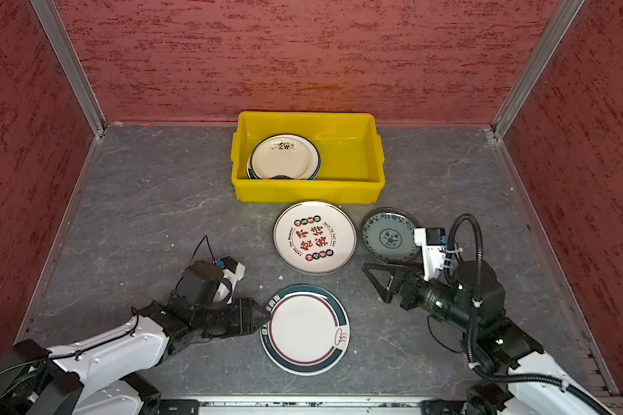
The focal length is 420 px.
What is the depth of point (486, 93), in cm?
120.4
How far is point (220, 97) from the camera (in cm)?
120.5
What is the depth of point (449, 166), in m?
1.162
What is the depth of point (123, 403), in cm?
60.7
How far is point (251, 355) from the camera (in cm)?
83.1
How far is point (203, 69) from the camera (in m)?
1.131
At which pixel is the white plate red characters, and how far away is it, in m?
(315, 237), 1.004 m
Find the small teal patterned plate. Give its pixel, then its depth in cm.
(387, 235), 101.0 cm
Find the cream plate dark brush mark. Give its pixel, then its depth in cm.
(275, 156), 111.2 cm
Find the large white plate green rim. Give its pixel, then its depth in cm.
(308, 331), 85.6 cm
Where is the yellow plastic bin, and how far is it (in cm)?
(352, 155), 115.0 cm
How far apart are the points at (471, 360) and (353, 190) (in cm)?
47.4
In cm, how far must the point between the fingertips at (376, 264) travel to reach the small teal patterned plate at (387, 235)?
21.6
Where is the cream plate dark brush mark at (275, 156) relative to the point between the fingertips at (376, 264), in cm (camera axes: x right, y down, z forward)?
-19.8, -21.5, 30.3
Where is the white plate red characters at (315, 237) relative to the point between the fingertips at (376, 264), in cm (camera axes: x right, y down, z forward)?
-10.0, -1.9, 19.6
